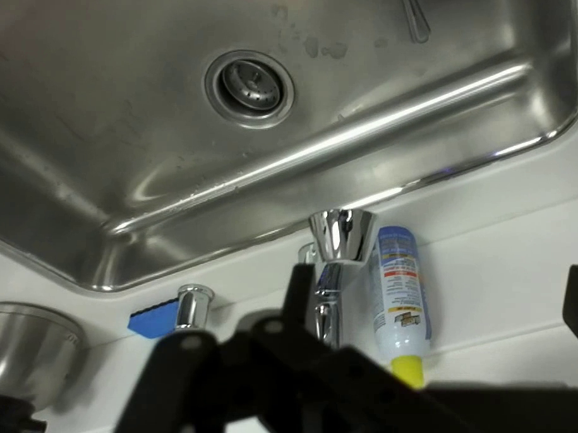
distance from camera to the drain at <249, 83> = 60.5 centimetres.
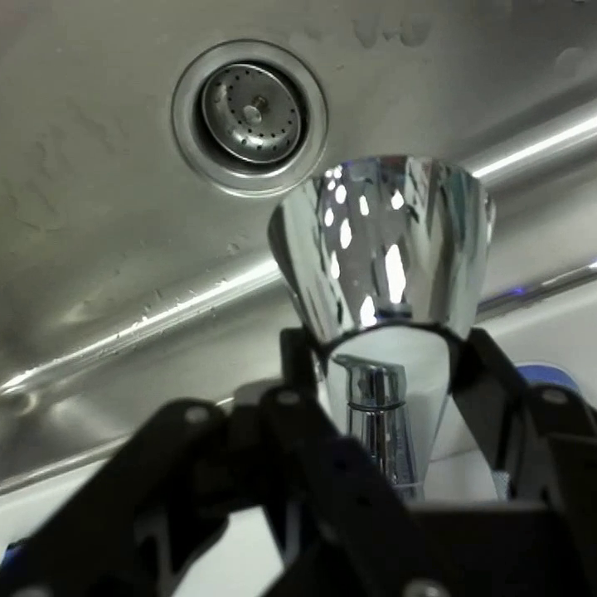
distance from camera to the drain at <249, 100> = 44.1 centimetres.
